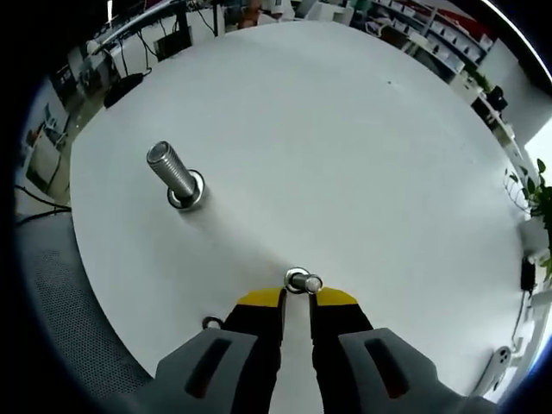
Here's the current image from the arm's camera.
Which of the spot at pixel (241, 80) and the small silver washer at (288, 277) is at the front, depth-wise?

the small silver washer at (288, 277)

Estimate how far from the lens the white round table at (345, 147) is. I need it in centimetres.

approximately 18.8 cm

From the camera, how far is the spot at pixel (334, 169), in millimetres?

approximately 176 mm

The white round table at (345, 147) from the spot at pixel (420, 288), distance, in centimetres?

approximately 17.6 cm

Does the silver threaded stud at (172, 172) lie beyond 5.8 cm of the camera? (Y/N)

Y

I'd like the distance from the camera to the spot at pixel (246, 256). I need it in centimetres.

approximately 13.8 cm

